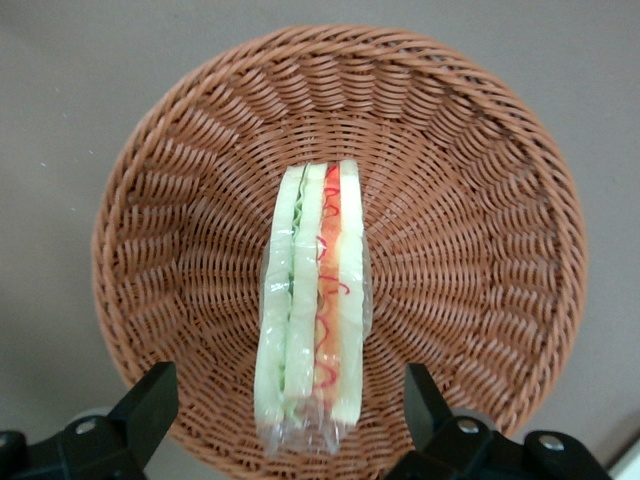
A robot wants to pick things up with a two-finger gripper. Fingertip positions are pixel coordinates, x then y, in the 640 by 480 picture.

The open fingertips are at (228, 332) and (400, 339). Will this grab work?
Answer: Yes

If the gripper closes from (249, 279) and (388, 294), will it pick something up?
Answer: Yes

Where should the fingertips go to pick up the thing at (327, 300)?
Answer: [[245, 286], [391, 290]]

